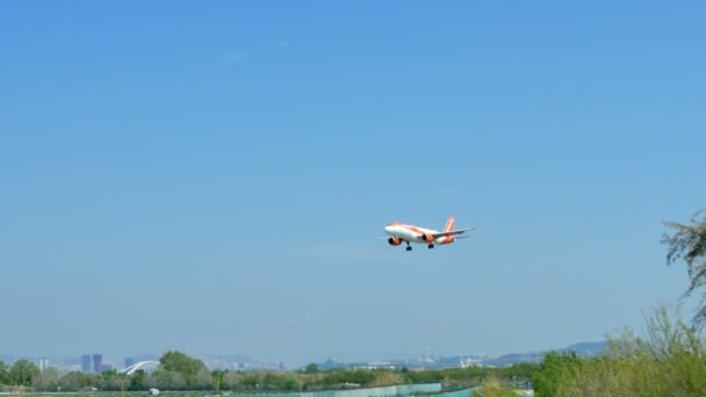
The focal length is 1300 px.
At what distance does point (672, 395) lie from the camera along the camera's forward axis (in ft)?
102

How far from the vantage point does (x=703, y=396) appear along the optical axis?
2970 cm

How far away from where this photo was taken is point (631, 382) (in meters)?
36.7

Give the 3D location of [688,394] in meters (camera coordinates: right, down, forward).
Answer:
(7.80, 4.55, 30.25)

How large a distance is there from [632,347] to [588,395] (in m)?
5.91

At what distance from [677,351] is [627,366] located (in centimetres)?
807

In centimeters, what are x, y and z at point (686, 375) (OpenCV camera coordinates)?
(775, 411, 3016)

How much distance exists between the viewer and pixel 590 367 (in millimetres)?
50438

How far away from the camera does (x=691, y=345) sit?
3022 centimetres

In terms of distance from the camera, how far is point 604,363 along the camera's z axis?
148 feet

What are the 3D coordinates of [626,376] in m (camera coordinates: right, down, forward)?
(7.97, 5.20, 37.91)

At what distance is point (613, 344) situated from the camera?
42188mm

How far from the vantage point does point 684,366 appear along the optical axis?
1191 inches

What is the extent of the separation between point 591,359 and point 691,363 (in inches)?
1220

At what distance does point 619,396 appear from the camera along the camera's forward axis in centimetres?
3869

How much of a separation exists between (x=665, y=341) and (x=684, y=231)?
1108 centimetres

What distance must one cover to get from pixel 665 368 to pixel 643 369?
381cm
